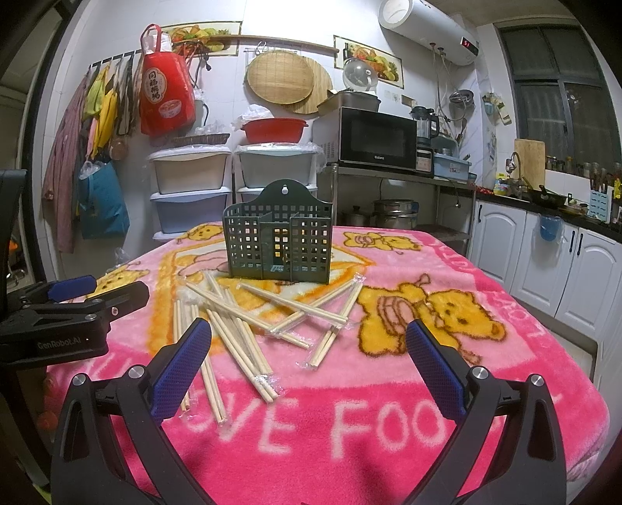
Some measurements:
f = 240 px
quick check: the surface at (360, 302) or the microwave at (377, 140) closer to cam? Answer: surface at (360, 302)
Less than 40cm from the camera: is that where the surface at (292, 394) is? Answer: Yes.
Please determine how far apart the surface at (257, 155) and the surface at (398, 184) are. (in centimetres) Roughly is fine. Leave out the unit. Answer: 109
quick check: the surface at (323, 375) or the surface at (398, 184) closer to cam? Answer: surface at (323, 375)
Work out which of the surface at (257, 155) and the surface at (420, 128) is closer to the camera. Answer: surface at (257, 155)
Taking depth into account, what's the distance between the microwave at (377, 140) and the surface at (323, 375)? (in centimetres) Roughly is fine. Leave out the unit. Answer: 103
Work out how far the surface at (488, 356) is from the camera's viewpoint. (in centimetres) Roughly is fine. Leave out the unit. Answer: 19
So how far is the surface at (292, 394) from the surface at (488, 356)? (in centimetres) Roughly is fine. Leave out the unit. Answer: 21
